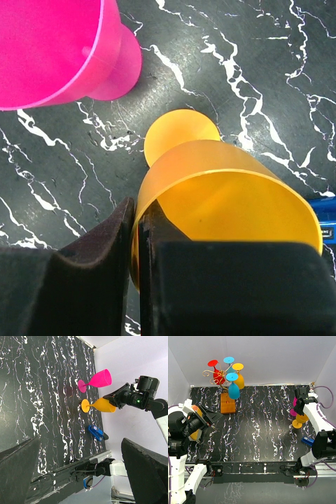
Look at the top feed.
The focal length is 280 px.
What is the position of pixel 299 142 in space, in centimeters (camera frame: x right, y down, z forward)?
(13.0, -2.5, 27.9)

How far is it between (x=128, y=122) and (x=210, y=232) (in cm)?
14.9

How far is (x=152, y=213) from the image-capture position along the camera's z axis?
0.371 feet

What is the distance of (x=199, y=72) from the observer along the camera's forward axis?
26.4 cm

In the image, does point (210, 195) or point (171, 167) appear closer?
point (171, 167)

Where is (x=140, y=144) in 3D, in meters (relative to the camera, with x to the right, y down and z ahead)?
(-0.028, -0.024, 0.281)

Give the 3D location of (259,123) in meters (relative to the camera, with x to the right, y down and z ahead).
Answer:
(0.089, -0.043, 0.275)

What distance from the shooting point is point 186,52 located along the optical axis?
0.26 m

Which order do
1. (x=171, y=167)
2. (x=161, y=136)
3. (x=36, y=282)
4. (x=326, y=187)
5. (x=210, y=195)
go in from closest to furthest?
1. (x=36, y=282)
2. (x=171, y=167)
3. (x=210, y=195)
4. (x=161, y=136)
5. (x=326, y=187)

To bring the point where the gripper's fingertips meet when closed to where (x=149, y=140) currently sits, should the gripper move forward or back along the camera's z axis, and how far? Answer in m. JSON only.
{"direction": "forward", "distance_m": 0.121}

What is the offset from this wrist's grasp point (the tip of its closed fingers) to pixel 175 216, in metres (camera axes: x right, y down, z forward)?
(0.021, 0.013, 0.034)

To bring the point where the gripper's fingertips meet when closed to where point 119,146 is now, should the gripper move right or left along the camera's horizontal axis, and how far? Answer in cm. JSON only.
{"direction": "left", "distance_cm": 3.3}

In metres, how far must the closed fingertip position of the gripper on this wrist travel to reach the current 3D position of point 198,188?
0.06

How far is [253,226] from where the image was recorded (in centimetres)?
16.0

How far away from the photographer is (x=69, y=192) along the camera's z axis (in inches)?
11.61

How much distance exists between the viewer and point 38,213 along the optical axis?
30.1 cm

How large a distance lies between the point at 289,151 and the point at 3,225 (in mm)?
323

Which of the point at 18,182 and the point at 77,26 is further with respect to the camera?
the point at 18,182

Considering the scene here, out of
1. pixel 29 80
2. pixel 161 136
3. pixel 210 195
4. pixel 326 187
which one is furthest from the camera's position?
pixel 326 187

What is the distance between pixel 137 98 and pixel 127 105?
0.01 meters

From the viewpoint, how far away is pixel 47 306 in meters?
0.04

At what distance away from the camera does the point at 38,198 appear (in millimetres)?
297

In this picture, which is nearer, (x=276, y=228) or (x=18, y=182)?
(x=276, y=228)

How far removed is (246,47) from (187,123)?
0.287ft

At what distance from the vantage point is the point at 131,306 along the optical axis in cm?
32.9

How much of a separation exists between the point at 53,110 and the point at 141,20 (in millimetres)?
123
